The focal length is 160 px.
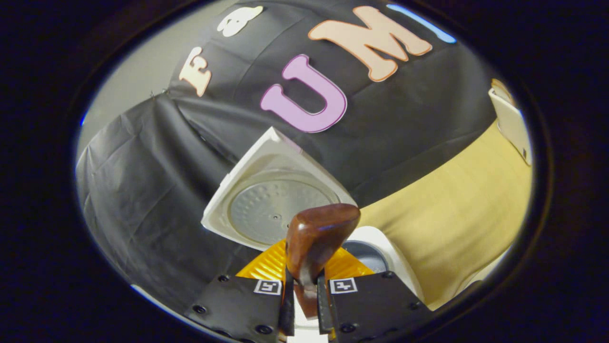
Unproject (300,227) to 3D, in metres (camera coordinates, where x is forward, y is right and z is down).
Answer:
(0.067, -0.002, 0.028)

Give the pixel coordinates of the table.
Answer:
(456, 224)

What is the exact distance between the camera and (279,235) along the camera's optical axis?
0.266 metres

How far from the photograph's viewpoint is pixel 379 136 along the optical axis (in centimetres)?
48.7

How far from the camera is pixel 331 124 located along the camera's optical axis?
528 millimetres

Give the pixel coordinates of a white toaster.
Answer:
[514,119]

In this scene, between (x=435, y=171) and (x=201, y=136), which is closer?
(x=435, y=171)

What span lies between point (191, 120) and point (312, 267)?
0.824 metres

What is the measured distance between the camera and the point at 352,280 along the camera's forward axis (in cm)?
6.5

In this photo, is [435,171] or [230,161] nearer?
[435,171]

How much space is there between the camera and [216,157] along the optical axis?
659 millimetres

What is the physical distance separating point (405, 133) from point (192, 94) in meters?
0.967

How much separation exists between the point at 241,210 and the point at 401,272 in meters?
0.268

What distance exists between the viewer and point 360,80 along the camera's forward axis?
0.385m

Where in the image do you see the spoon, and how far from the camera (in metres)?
(316, 236), 0.064 metres

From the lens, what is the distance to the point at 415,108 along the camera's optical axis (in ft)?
1.233

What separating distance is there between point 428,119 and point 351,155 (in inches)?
13.86

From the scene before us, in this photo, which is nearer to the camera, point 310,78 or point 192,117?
point 310,78

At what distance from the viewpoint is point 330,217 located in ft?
0.227

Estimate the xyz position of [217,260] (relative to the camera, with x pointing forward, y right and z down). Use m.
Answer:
(0.540, -0.418, 0.466)
